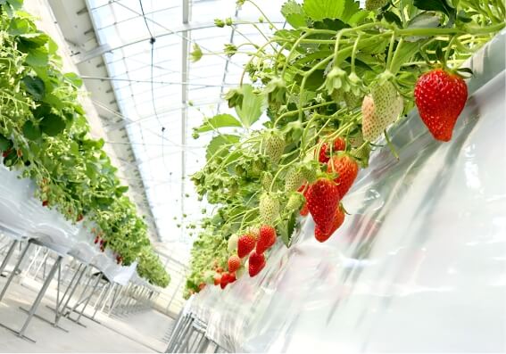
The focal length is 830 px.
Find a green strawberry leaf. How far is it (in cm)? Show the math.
Position in the image: (218, 123)
Opposite edges: (194, 128), (239, 121)
Apparent size = √((239 − 194)² + (128 − 121)²) = 46 px
Actual size ≈ 5.3 cm
Depth = focal length × actual size / apparent size = 830 × 5.3 / 46 = 95.6 cm
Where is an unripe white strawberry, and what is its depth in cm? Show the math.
Position in the image: (380, 110)
Opposite edges: (367, 140), (392, 84)
Apparent size = √((392 − 367)² + (140 − 84)²) = 61 px
Actual size ≈ 4.2 cm
Depth = focal length × actual size / apparent size = 830 × 4.2 / 61 = 57.1 cm
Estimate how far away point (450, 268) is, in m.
0.510
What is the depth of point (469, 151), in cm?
55.1
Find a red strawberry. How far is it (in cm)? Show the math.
Position in the image: (440, 101)
Opposite edges: (440, 69), (441, 140)
Apparent size = √((441 − 440)² + (140 − 69)²) = 71 px
Actual size ≈ 4.8 cm
Depth = focal length × actual size / apparent size = 830 × 4.8 / 71 = 56.1 cm
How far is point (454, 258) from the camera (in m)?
0.511
